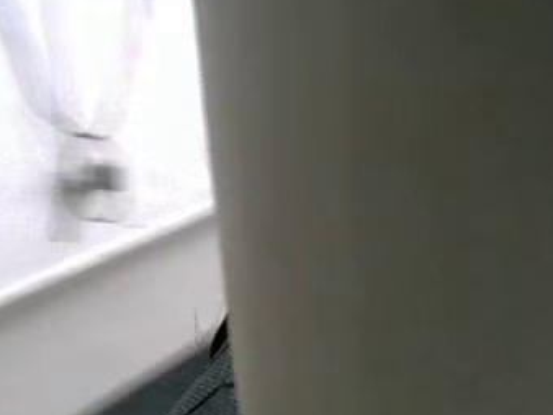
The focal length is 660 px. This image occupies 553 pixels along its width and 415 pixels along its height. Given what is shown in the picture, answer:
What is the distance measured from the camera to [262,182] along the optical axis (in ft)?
0.174

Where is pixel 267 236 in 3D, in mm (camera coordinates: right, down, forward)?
(-1, 2, 54)

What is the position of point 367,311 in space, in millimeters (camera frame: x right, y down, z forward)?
(7, 8, 51)

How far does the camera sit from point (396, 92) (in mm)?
46

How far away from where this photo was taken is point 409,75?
1.78 inches

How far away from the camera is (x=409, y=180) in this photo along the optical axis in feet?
0.155

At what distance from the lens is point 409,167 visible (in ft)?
0.154

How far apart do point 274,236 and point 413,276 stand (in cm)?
1.2

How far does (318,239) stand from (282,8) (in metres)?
0.017

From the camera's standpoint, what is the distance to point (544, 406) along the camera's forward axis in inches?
1.93

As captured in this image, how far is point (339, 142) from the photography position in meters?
0.049

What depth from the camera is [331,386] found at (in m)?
0.055

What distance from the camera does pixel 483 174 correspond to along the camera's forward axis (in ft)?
0.149

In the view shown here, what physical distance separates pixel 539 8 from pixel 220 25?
0.078 ft

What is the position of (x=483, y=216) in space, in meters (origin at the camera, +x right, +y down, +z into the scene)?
(0.015, 0.001, 0.046)
